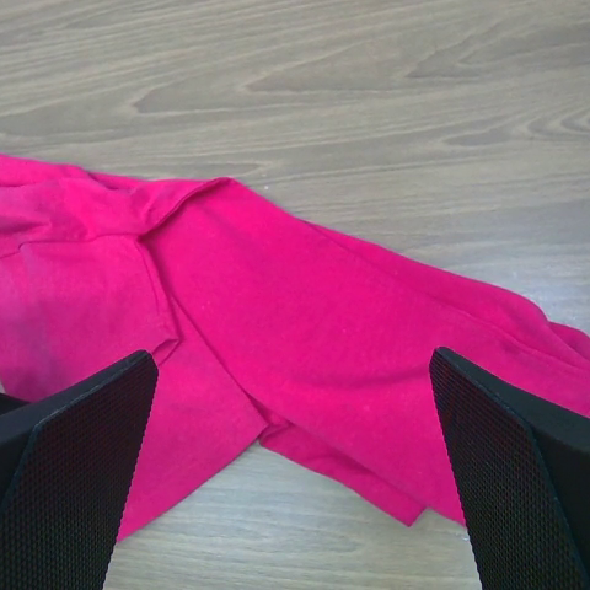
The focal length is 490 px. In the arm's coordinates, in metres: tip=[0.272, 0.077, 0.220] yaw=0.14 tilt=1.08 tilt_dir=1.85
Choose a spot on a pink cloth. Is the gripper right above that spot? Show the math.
Pink cloth: pixel (293, 332)
Going straight down, the gripper lands at: (374, 377)
Offset right in the picture ≈ -0.058 m
Offset up in the picture ≈ 0.034 m
Picture right, in the arm's axes = (cos(yaw), sin(yaw)) = (cos(0.14), sin(0.14)) = (0.990, 0.140)
Picture up, in the arm's axes = (-sin(yaw), cos(yaw)) = (-0.140, 0.990)
Move = offset right · picture right + offset up · picture up = -0.058 · (0.990, 0.140) + 0.034 · (-0.140, 0.990) = (-0.062, 0.026) m
Goal = tip + move = (0.272, 0.077) + (-0.062, 0.026) = (0.210, 0.103) m
Distance to move = √((-0.062)² + 0.026²) = 0.067 m
Lined up (within 0.02 m)? 0.067 ≥ 0.02, so no
